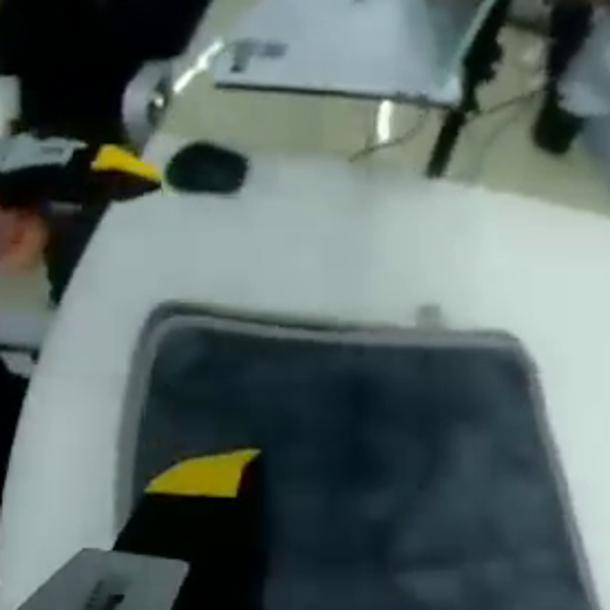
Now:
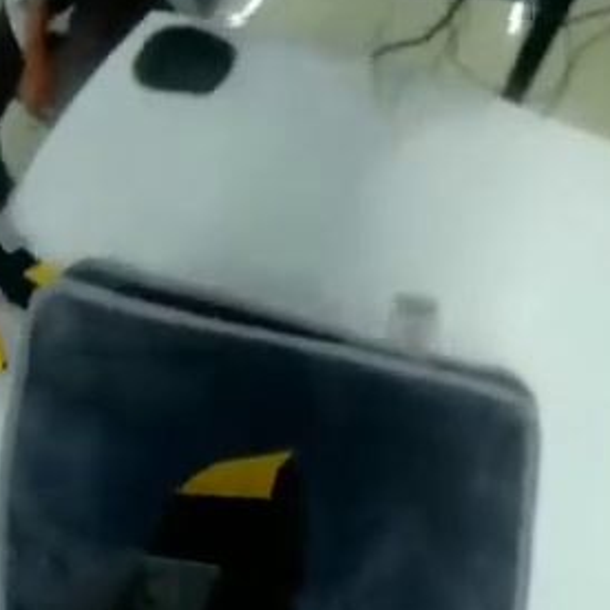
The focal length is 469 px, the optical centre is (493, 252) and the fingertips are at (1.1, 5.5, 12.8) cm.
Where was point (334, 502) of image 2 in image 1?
[411, 435]
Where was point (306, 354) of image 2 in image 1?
[361, 345]
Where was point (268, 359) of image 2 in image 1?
[334, 351]
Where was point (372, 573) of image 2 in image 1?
[452, 478]
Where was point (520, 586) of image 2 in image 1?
[559, 479]
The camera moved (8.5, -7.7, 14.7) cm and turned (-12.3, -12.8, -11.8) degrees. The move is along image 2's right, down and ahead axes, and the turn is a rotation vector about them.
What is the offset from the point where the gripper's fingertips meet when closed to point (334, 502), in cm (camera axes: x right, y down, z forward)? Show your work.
Match in image 1: (411, 435)
Lens distortion: too large to triangulate
Depth ≈ 21.4 cm
Right of the camera ≈ -8.5 cm
Down from the camera ≈ 13.3 cm
Offset = (right, down, depth) - fingertips = (-8.5, 13.3, 21.4) - (1.1, 5.5, 12.8) = (-9.6, 7.8, 8.6) cm
Would closing now pinch that exact spot? no
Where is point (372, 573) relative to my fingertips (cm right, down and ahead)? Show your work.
Match in image 1: (452, 478)
Lens distortion: too large to triangulate
Depth ≈ 20.2 cm
Right of the camera ≈ -6.5 cm
Down from the camera ≈ 17.2 cm
Offset = (right, down, depth) - fingertips = (-6.5, 17.2, 20.2) - (1.1, 5.5, 12.8) = (-7.6, 11.7, 7.4) cm
Would closing now pinch that exact spot? no
